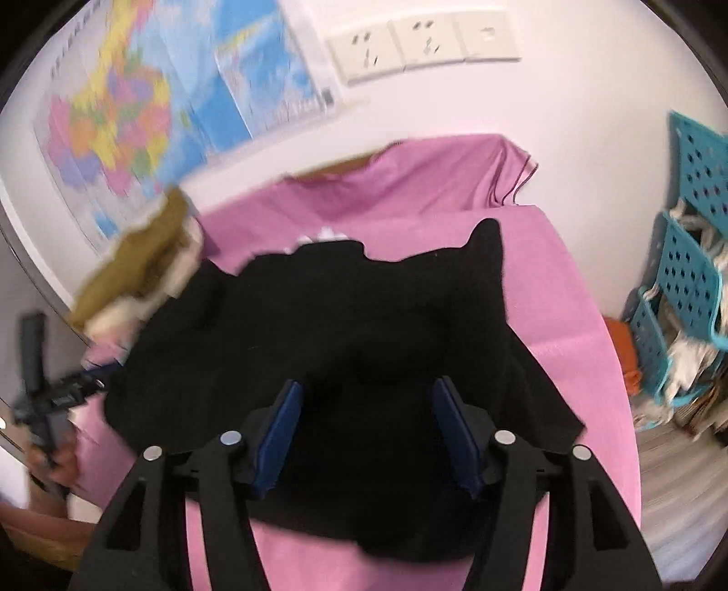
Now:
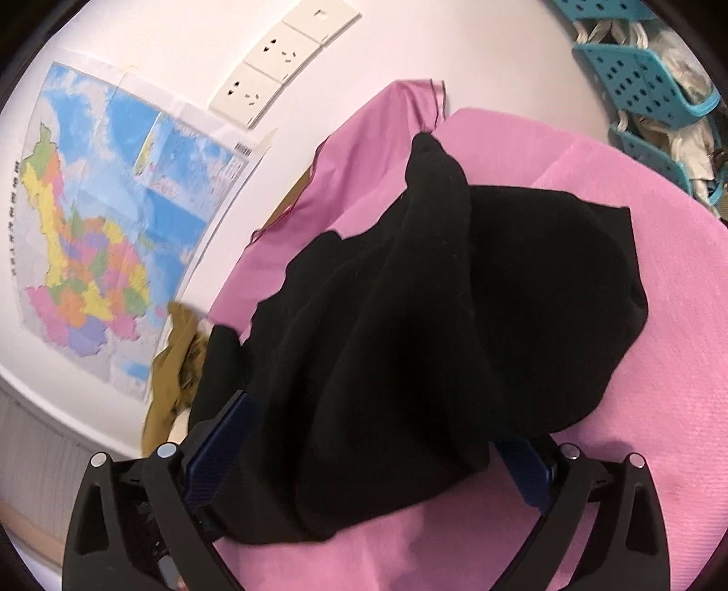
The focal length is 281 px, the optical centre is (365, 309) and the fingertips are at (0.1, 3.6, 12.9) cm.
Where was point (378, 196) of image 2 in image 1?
[415, 232]
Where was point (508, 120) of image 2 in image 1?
[562, 261]
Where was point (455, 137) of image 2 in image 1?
[514, 235]
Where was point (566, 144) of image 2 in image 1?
[589, 327]
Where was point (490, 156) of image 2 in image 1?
[528, 280]
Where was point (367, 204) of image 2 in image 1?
[402, 232]
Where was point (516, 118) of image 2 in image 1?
[570, 262]
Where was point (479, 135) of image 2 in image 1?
[532, 253]
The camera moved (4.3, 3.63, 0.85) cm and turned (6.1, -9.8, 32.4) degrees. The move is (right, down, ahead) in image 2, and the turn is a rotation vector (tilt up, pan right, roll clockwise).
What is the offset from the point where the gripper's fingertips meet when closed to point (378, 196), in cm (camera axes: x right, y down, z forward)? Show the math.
Same point in image 1: (415, 232)
Lens distortion: small
Corrected for the turn = (415, 232) rotated by (-6.1, 9.8, -32.4) degrees = (420, 232)
Disparity in x = 420 − 378 = 42 px
Pixels from centre = 420 − 365 = 55 px
Depth = (focal length × move right − pixels from centre × move ahead) ÷ disparity = (281 × 4.3 − 55 × 0.85) ÷ 42 = (1208.3 − 46.75) ÷ 42 = 1161.55 ÷ 42 = 27.7 cm
Right of the camera ≈ 1.4 cm
Down from the camera ≈ -11.9 cm
From the fingertips = (right, down, depth) − fingertips = (1.4, -11.9, 27.7) − (0.1, 3.6, 12.9) = (1.3, -15.5, 14.8) cm
Would closing now pinch that exact spot? no
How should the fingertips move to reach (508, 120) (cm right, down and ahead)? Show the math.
Same point in image 1: (562, 261)
Lens distortion: too large to triangulate
Depth by eye ≈ 18.4 cm
Right of the camera ≈ 12.8 cm
Down from the camera ≈ -17.0 cm
From the fingertips = (right, down, depth) − fingertips = (12.8, -17.0, 18.4) − (0.1, 3.6, 12.9) = (12.7, -20.6, 5.5) cm
Would closing now pinch that exact spot? no
